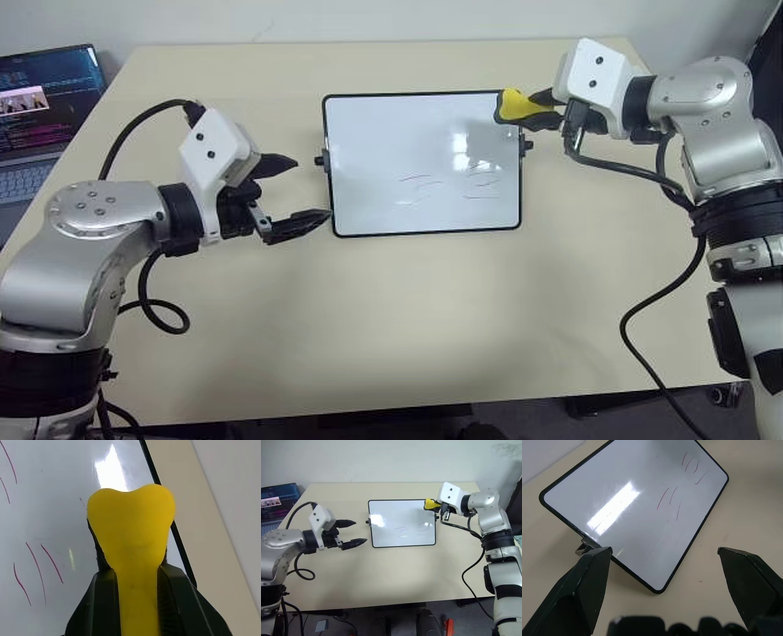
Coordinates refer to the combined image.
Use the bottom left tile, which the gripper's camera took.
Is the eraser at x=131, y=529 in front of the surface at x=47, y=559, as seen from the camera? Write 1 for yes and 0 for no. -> 1
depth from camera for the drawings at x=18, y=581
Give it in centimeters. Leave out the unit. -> 19.4
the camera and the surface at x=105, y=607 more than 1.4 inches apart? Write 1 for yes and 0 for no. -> 1
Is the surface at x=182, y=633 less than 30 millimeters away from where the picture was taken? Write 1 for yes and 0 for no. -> 0
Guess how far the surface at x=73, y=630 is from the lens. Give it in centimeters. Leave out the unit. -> 6.3
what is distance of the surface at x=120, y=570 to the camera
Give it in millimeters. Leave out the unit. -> 95
